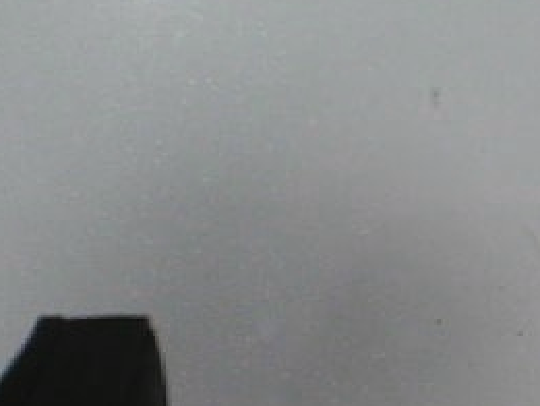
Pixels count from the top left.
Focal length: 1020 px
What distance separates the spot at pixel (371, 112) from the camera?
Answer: The estimated depth of the spot at pixel (371, 112) from the camera is 0.344 metres.
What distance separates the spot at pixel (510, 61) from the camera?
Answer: The estimated depth of the spot at pixel (510, 61) from the camera is 0.341 metres.
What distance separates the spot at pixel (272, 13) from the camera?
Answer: The estimated depth of the spot at pixel (272, 13) from the camera is 0.359 metres.
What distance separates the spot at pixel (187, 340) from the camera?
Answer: The estimated depth of the spot at pixel (187, 340) from the camera is 0.334 metres.
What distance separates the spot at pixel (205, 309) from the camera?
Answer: The estimated depth of the spot at pixel (205, 309) from the camera is 0.335 metres.
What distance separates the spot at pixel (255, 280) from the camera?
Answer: The estimated depth of the spot at pixel (255, 280) from the camera is 0.335 metres.
